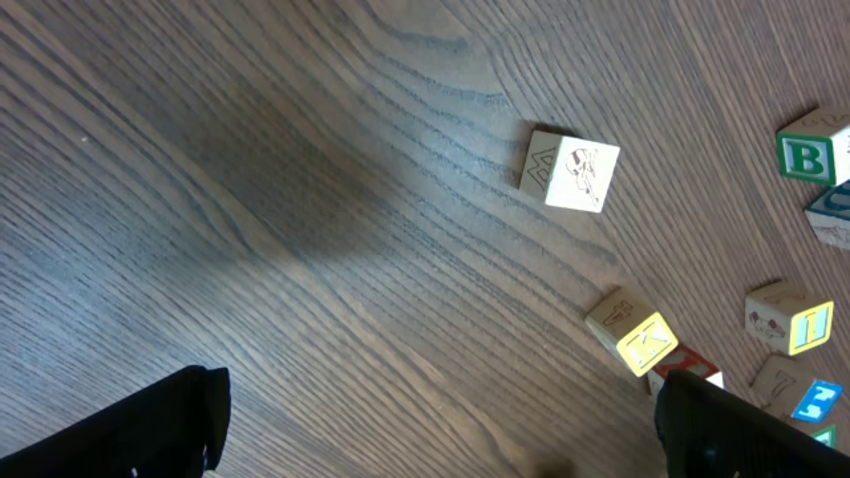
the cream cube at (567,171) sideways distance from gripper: Right: 6.3 cm
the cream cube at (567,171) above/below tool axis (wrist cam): Up: 1.5 cm
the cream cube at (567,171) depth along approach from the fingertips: 11.3 cm
